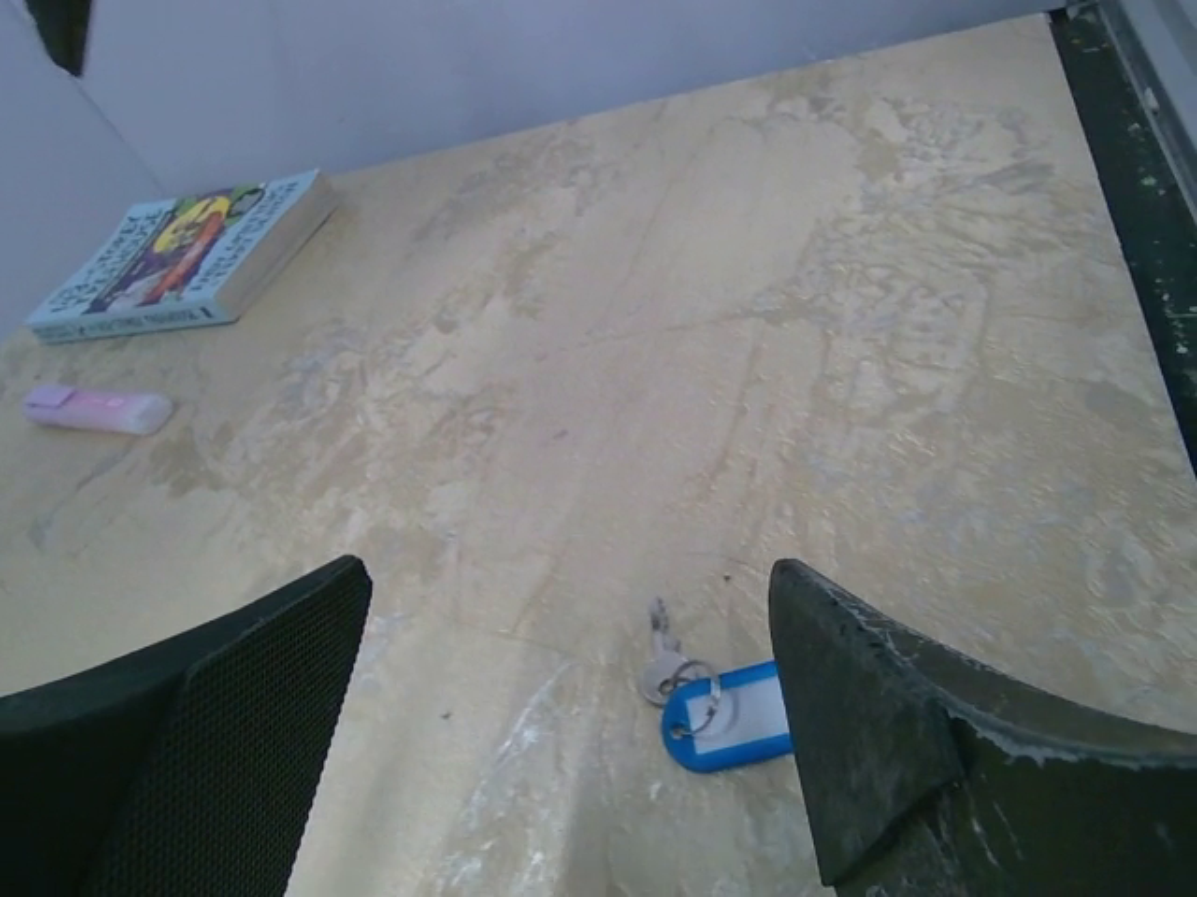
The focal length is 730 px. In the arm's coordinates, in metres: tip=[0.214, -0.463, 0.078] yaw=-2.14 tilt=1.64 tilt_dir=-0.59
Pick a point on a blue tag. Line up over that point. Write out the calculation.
Blue tag: at (734, 714)
Where the gripper would land: (654, 707)
Offset right in the image ≈ 0.020 m
Offset up in the image ≈ -0.005 m
Image right, in the arm's axes = (cos(yaw), sin(yaw)) = (cos(-2.14), sin(-2.14)) = (-0.539, -0.842)
Image up, in the arm's axes = (-sin(yaw), cos(yaw)) = (0.842, -0.539)
Move = offset right × image right + offset up × image up = 0.020 × (-0.539, -0.842) + (-0.005) × (0.842, -0.539) = (-0.015, -0.014) m
Goal = tip + move = (0.214, -0.463) + (-0.015, -0.014) = (0.199, -0.477) m
Distance to move = √((-0.015)² + (-0.014)²) = 0.021 m
Lined up before the move (within 0.02 m)? 0.021 ≥ 0.02, so no
